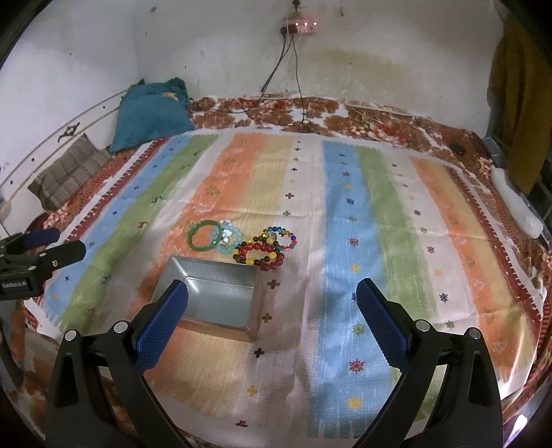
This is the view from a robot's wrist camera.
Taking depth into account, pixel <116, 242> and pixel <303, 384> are 47.0 cm apart.
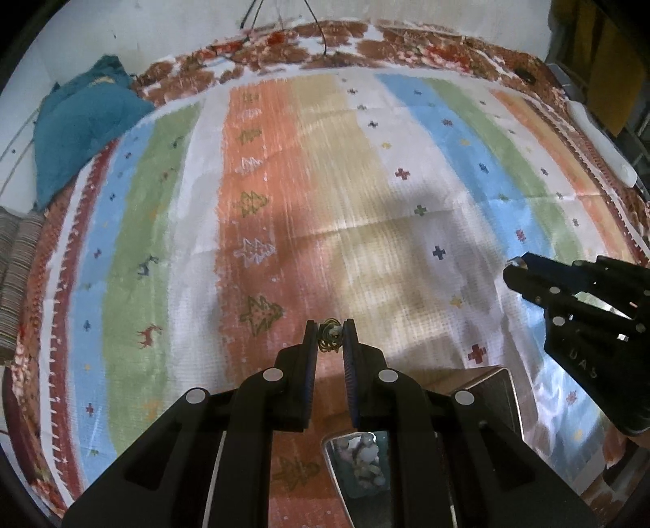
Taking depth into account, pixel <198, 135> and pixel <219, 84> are 22.1 cm apart.
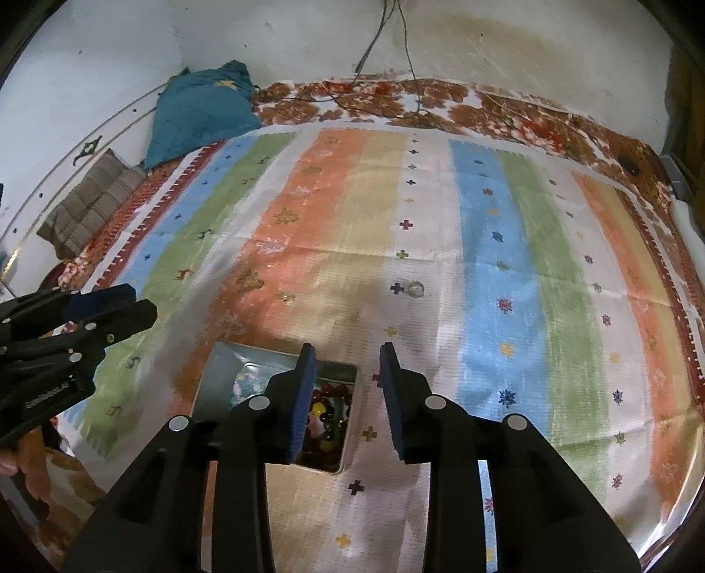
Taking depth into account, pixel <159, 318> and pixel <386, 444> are 34.8 cm apart.
